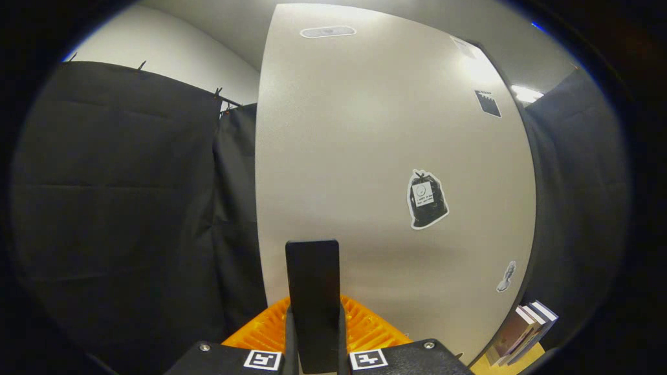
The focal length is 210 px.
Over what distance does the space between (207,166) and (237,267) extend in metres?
0.613

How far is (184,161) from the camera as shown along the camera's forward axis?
0.852 m

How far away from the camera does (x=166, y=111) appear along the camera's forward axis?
0.766 metres

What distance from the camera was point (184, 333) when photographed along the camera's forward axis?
524 mm

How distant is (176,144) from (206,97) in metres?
0.485

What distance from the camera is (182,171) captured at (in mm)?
829

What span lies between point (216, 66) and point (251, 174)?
5.058ft

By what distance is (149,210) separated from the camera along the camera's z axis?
0.630 meters

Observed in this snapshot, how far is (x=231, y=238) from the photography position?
0.844 m

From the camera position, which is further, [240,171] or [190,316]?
[240,171]

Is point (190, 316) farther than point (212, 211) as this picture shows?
No

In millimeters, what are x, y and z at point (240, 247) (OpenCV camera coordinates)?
(-408, 294, 829)

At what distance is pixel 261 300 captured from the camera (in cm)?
75.3

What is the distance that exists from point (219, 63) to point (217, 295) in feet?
7.319

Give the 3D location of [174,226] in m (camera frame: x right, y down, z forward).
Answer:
(-0.686, 0.176, 0.717)

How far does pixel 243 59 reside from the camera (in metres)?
1.934

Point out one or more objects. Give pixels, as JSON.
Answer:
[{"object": "small oval handle", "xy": [327, 32]}, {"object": "pale cabinet door", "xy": [354, 161]}]
